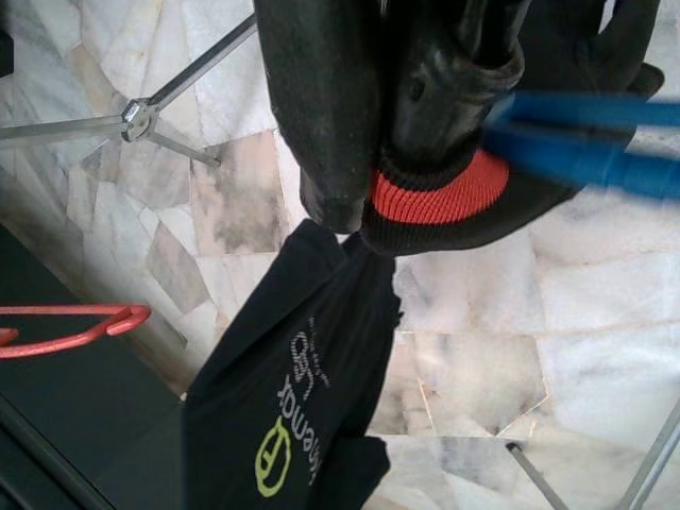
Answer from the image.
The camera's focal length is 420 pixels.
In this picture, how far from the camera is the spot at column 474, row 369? 103.1cm.
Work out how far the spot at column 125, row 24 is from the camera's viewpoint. 106.5cm.
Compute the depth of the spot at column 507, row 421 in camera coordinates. 105.6cm.
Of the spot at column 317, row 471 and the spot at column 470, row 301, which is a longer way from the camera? The spot at column 470, row 301.
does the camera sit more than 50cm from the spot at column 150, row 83 Yes.
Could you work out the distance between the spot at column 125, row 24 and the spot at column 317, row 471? 112.6cm.
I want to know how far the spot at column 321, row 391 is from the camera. 54.1cm.
